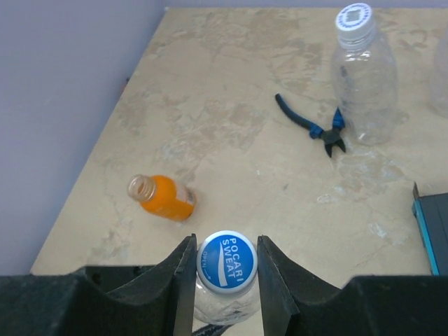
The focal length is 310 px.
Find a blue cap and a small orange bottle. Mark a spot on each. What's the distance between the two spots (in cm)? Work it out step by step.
Blue cap: at (227, 255), depth ≈ 14.6 cm
Small orange bottle: at (166, 199), depth ≈ 46.1 cm
Gap in the image plane ≈ 9.8 cm
Depth gap = 46.1 - 14.6 = 31.5 cm
Straight-line distance = √(gap in the image plane² + depth gap²) = √(9.8² + 31.5²) = 33.0 cm
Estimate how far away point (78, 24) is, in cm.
63.2
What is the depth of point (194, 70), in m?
0.639
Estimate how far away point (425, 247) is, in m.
0.329
